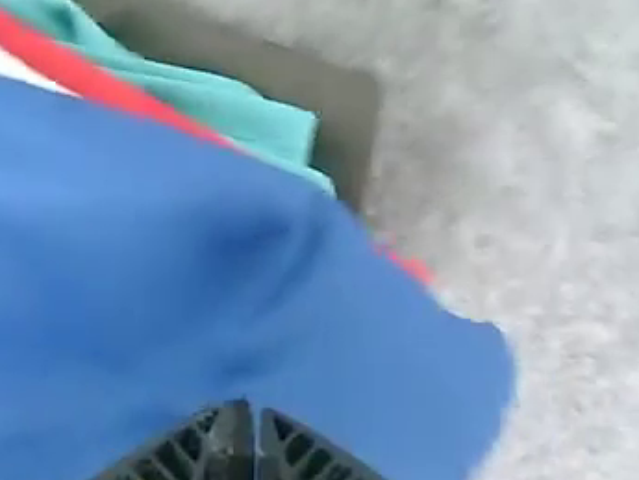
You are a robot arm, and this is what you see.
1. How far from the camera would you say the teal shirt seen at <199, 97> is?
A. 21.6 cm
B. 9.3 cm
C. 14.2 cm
A
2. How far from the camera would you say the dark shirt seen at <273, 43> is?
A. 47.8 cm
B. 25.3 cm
B
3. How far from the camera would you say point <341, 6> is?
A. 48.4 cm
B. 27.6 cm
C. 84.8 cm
B
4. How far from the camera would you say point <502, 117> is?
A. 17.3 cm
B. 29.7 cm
B
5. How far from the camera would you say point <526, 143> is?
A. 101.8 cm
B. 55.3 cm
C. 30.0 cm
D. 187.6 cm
C
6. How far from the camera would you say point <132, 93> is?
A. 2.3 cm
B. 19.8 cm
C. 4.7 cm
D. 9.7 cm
B
